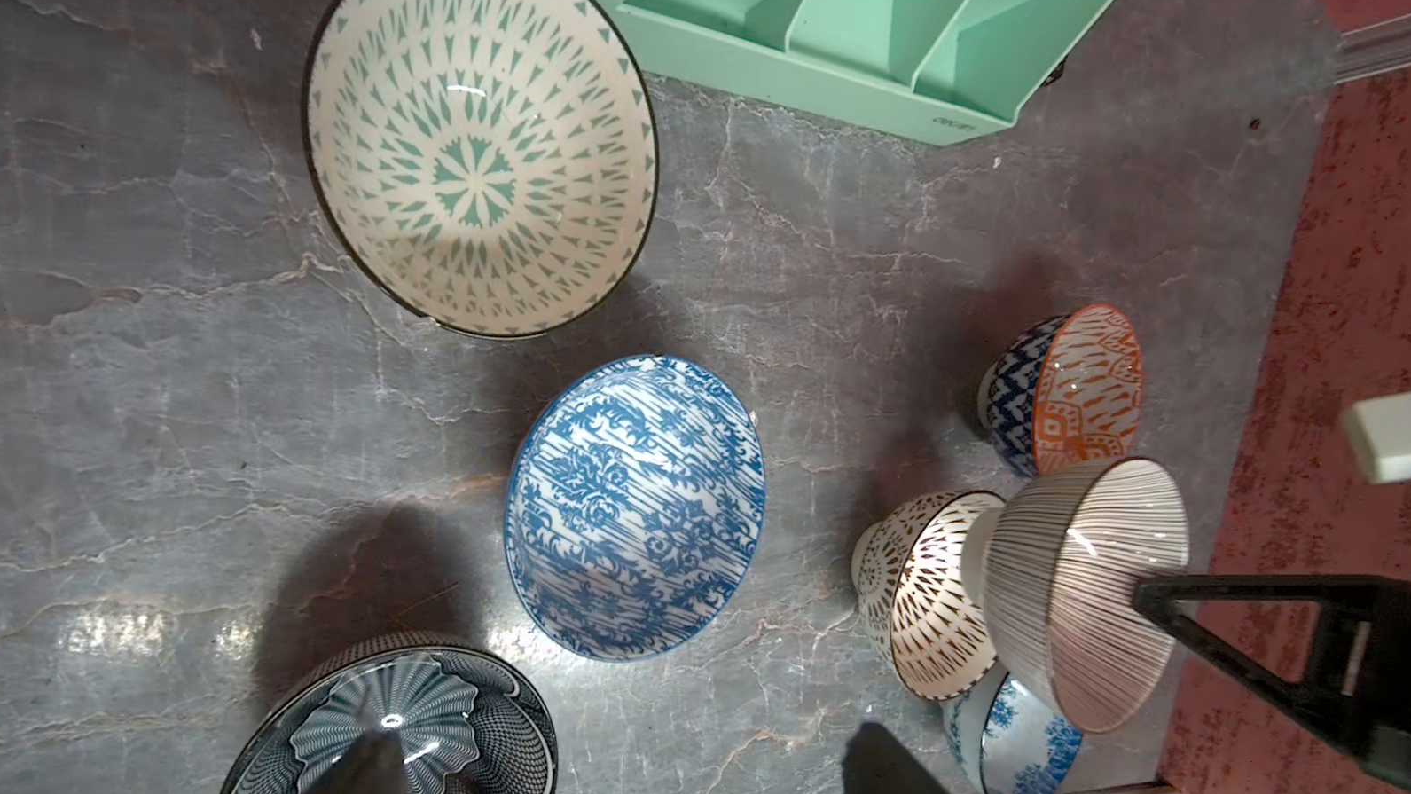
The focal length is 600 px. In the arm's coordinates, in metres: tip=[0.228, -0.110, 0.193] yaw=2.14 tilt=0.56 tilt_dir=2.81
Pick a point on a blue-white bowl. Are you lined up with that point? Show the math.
Blue-white bowl: at (637, 482)
Going straight down, the gripper lands at: (433, 491)
Error right in the picture ≈ 0.093 m
Error up in the picture ≈ -0.004 m
Picture right, in the arm's axes = (cos(yaw), sin(yaw)) = (cos(2.14), sin(2.14)) = (-0.539, 0.842)
Picture up, in the arm's axes = (-sin(yaw), cos(yaw)) = (-0.842, -0.539)
Move = error right · picture right + error up · picture up = 0.093 · (-0.539, 0.842) + (-0.004) · (-0.842, -0.539) = (-0.047, 0.080) m
New position = tip + move = (0.228, -0.110) + (-0.047, 0.080) = (0.181, -0.030) m
Length of the move = √((-0.047)² + 0.080²) = 0.093 m
Lined up (within 0.02 m)? 0.093 ≥ 0.02, so no
